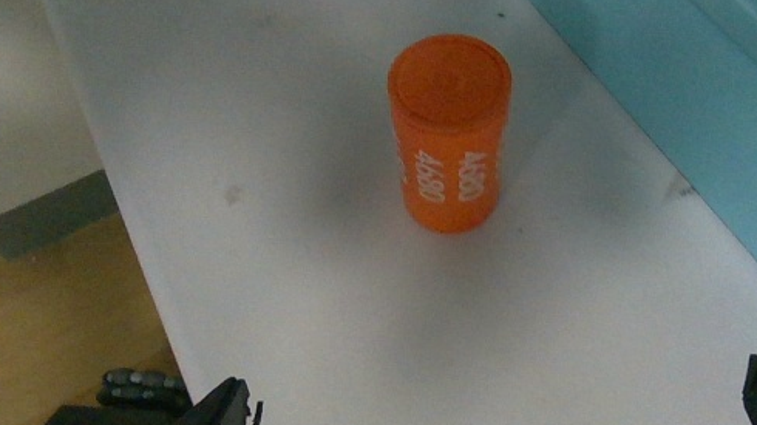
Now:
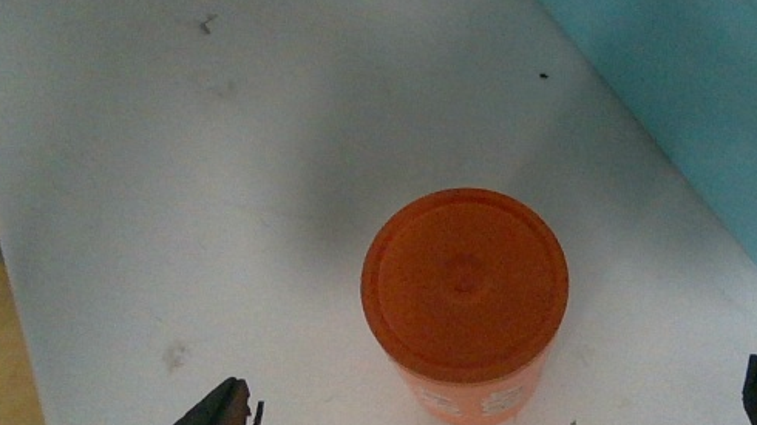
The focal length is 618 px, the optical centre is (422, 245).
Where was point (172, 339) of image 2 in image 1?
[232, 184]
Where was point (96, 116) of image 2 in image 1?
[165, 38]
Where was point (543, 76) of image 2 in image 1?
[500, 15]
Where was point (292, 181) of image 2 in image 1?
[318, 82]
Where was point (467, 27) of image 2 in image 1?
out of view
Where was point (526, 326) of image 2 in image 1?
[486, 106]
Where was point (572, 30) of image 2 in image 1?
out of view
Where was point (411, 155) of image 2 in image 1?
hidden
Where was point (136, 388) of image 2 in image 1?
[207, 216]
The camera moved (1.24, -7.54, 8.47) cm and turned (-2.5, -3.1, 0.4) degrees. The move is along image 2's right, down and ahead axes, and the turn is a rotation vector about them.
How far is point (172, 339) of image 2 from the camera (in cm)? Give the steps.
Same point in image 1: (232, 184)
Lens distortion: small
With the camera's turn undone = (232, 184) rotated by (2.5, 3.1, -0.4) degrees = (267, 159)
Shift in y = 159 − 339 = -180 px
Pixels from centre = 159 − 245 = -86 px
Depth = (focal length × move down − pixels from centre × move ahead) ÷ shift = (618 × (-7.54) − (-86) × 8.47) ÷ (-180) = (-4659.72 − (-728.42)) ÷ (-180) = -3931.3 ÷ (-180) = 21.8 cm
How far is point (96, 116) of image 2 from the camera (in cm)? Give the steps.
Same point in image 1: (165, 38)
Lens distortion: small
With the camera's turn undone = (165, 38) rotated by (2.5, 3.1, -0.4) degrees = (198, 14)
Shift in x = 198 − 96 = 102 px
Pixels from centre = 198 − 422 = -224 px
Depth = (focal length × move right − pixels from centre × move ahead) ÷ shift = (618 × 1.24 − (-224) × 8.47) ÷ 102 = (766.32 − (-1897.28)) ÷ 102 = 2663.6 ÷ 102 = 26.1 cm
